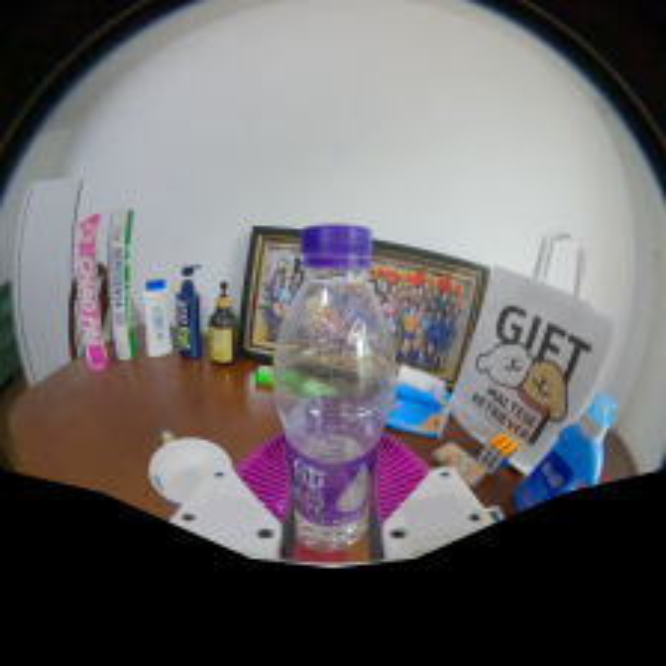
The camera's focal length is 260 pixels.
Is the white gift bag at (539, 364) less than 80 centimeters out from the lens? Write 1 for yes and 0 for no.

1

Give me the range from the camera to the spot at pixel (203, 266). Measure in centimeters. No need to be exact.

Estimated at 69 centimeters.

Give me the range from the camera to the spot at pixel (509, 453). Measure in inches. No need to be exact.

Approximately 14 inches.

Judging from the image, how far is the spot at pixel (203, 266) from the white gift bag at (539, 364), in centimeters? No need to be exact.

Approximately 87 centimeters.

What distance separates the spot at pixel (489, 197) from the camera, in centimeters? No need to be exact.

56 centimeters, roughly.

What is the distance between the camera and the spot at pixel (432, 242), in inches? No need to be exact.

Close to 24 inches.

